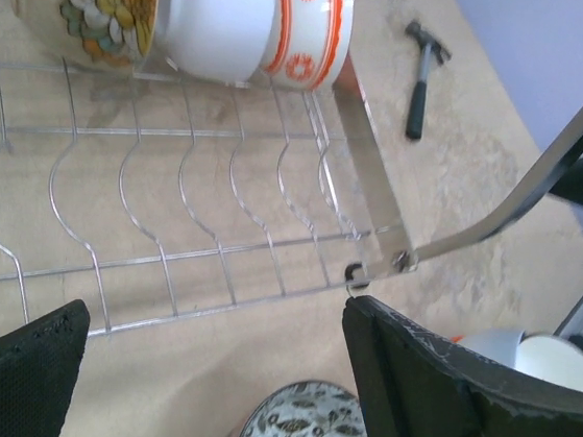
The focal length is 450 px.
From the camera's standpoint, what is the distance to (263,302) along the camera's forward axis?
335mm

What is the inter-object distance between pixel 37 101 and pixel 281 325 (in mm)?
236

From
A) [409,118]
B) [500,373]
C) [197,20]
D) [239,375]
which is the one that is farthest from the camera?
[409,118]

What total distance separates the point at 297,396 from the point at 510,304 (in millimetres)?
339

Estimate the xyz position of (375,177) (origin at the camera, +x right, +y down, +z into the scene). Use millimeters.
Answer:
(64, -31, 354)

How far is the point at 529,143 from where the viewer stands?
0.651 metres

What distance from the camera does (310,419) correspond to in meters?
0.260

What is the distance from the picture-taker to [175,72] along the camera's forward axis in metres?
0.360

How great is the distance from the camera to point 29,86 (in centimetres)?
29.0

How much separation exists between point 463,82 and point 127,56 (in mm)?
488

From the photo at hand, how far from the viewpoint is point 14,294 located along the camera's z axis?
246mm

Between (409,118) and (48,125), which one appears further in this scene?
(409,118)

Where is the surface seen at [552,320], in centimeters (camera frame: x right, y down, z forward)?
(30.0, 11.9, 54.5)

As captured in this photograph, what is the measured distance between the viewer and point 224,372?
0.997 ft

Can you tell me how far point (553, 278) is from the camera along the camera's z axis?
0.574 meters

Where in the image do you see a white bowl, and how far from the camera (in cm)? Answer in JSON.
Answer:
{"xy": [226, 23], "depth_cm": 25.5}

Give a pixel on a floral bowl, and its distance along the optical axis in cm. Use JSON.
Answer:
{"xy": [106, 2], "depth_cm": 20.9}

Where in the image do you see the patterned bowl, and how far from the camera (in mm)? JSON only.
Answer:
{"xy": [299, 435], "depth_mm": 252}

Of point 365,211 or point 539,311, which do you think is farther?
point 539,311

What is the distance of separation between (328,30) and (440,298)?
0.921 ft
